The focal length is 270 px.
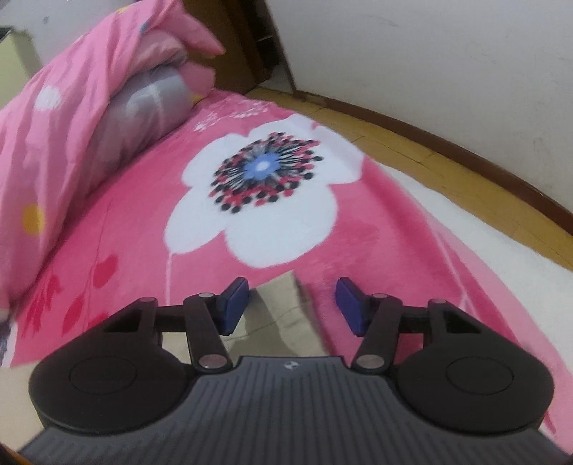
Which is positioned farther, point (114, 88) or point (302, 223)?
point (114, 88)

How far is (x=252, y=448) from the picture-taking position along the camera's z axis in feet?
0.12

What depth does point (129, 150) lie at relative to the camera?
1.463 feet

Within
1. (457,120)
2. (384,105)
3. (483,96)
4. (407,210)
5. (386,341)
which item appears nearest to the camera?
(386,341)

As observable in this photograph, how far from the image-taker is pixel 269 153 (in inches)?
11.07

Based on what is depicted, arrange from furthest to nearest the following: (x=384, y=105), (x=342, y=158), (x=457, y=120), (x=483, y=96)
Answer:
(x=384, y=105) → (x=457, y=120) → (x=483, y=96) → (x=342, y=158)

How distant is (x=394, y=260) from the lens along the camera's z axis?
0.513ft

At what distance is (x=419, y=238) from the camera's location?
0.514ft

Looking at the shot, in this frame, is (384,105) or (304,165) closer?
(304,165)

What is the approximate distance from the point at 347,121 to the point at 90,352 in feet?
5.08

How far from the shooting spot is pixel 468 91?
0.74 metres

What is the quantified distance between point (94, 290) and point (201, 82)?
19.83 inches

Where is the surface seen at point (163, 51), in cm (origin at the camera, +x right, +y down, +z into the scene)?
(-26.6, -36.7, 41.5)

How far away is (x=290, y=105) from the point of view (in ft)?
5.69

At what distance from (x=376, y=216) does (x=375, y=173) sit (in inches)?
1.67

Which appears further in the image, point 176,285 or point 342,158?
point 342,158

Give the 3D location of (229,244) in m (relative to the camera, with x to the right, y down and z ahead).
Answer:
(-0.050, 0.012, 0.206)

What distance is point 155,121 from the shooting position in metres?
0.45

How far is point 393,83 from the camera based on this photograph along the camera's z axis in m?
1.03

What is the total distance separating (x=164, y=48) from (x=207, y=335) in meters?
0.58

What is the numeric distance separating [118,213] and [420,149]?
1.25 metres

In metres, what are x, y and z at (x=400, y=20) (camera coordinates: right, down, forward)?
(0.420, -0.811, 0.741)

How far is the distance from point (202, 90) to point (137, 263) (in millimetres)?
476
